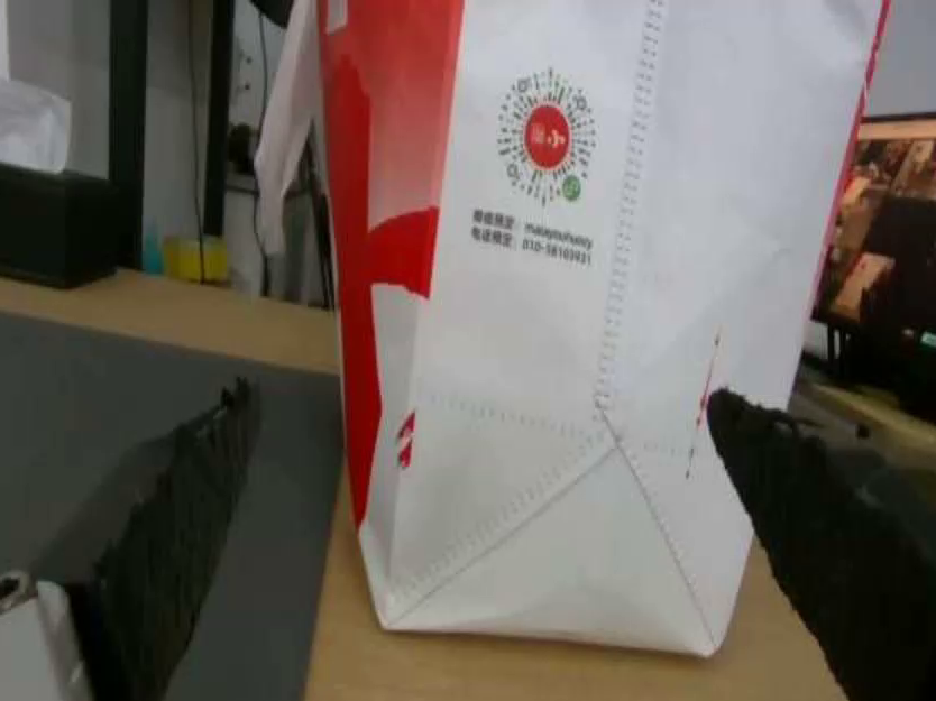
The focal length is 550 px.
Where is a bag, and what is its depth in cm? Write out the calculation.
Pixel: (599, 335)
Opposite edges: (340, 328), (803, 328)
Span in the image = 803 - 340 = 463 px
Physical span ≈ 23.4 cm
Distance from the camera = focal length · physical span / span in the image = 550 · 23.4 / 463 = 27.8 cm
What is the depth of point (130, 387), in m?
0.452
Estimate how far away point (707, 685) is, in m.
0.286
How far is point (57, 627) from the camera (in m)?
0.069
